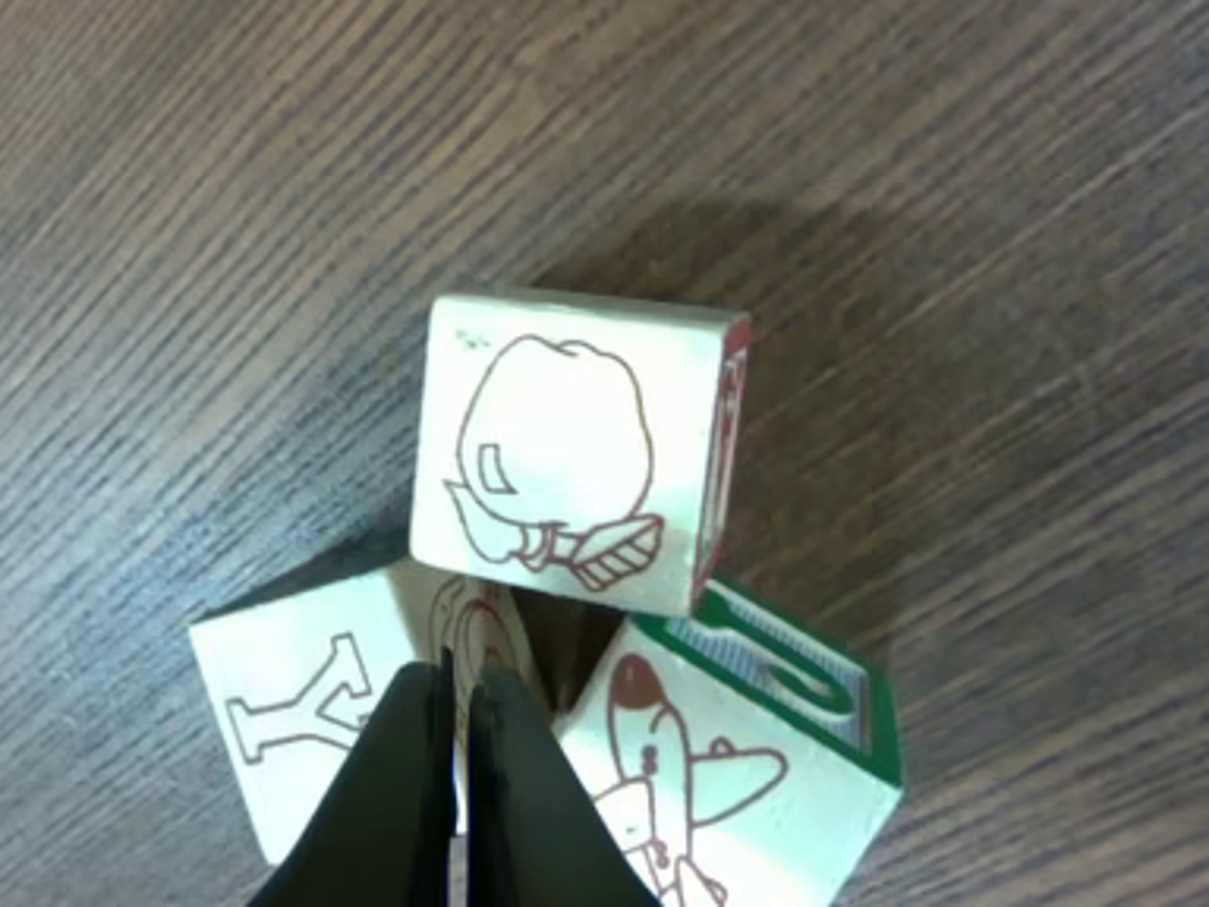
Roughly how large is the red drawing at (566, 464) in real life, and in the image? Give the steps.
True size: about 2.4 cm
Edges: (536, 571), (600, 350)
Size in pixels = sqrt((600 - 536)^2 + (571 - 350)^2) = 230 px
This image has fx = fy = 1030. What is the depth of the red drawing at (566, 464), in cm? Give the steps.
Depth = focal length * true size / size in pixels = 1030 * 2.4 / 230 = 10.7 cm
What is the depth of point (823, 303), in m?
0.121
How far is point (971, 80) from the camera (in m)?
0.114
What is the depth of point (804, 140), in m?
0.121
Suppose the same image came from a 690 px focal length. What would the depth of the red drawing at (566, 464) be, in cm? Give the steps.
Depth = focal length * true size / size in pixels = 690 * 2.4 / 230 = 7.2 cm
